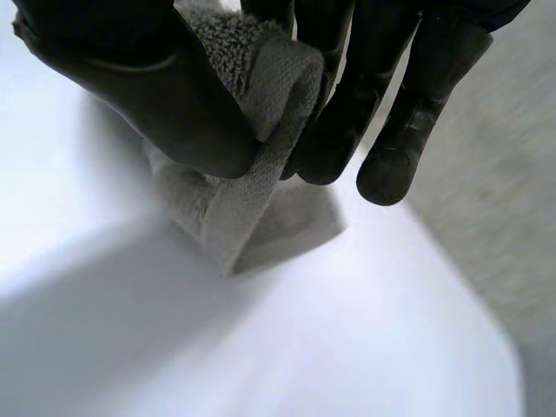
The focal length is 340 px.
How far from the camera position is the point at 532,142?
45.9cm

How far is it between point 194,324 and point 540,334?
564mm

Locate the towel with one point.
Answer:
(255, 168)

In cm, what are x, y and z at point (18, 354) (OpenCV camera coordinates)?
(-11.7, 6.8, 15.4)

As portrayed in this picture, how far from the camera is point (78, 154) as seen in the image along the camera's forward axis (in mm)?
233

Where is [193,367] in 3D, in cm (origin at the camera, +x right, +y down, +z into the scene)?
(-4.9, 9.6, 20.2)

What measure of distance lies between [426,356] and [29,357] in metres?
0.355

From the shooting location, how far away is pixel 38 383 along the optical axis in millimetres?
153

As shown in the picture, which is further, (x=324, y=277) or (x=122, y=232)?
(x=324, y=277)

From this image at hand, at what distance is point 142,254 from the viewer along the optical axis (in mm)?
221

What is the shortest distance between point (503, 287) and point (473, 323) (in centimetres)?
9.1

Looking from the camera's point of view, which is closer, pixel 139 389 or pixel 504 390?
pixel 139 389

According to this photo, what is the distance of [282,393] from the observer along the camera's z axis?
0.230 m

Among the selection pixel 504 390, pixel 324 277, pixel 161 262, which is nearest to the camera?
pixel 161 262

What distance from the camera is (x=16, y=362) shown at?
0.152 metres

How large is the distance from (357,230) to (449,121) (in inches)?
9.39

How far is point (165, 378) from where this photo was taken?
189mm

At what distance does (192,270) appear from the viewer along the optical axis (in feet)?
0.782
